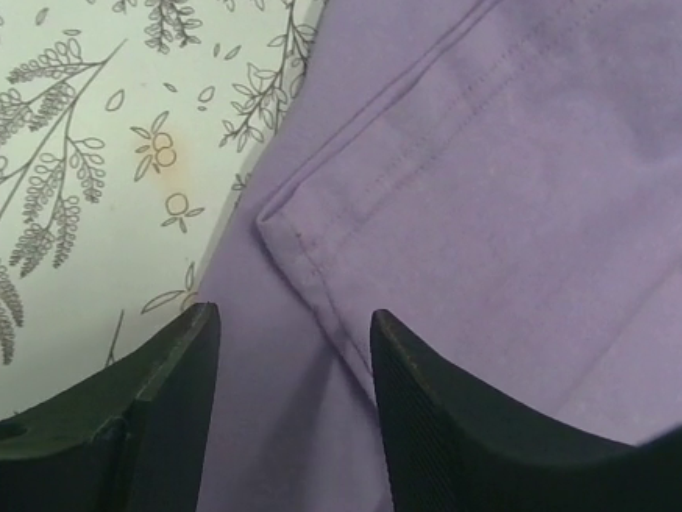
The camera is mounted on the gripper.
The surface at (589, 111) further away than the surface at (258, 406)?
Answer:
Yes
What depth would a depth sensor at the camera report for the surface at (53, 145)? I need it in cm. Digits only.
Answer:
14.6
Tell me how far into the scene the surface at (576, 323) sits, measured from the camera. I need it in cm. Digits only.
Answer:
20.1
Need depth of the surface at (174, 389) from the camera. I need it in cm. Digits only.
Answer:
9.7
How much distance separates the camera from the surface at (252, 156)? I need it in cm. Digits only.
Answer:
16.5
How far from the camera would you say the surface at (134, 478) is? I need it in cm. Digits only.
Answer:
7.4
Straight-line distance, the surface at (53, 145) to the surface at (589, 111)? I need it in cm. Digits only.
Answer:
16.1
From the surface at (258, 406), how far is the surface at (134, 478)? I need it in cm. Digits only.
Answer:
8.9
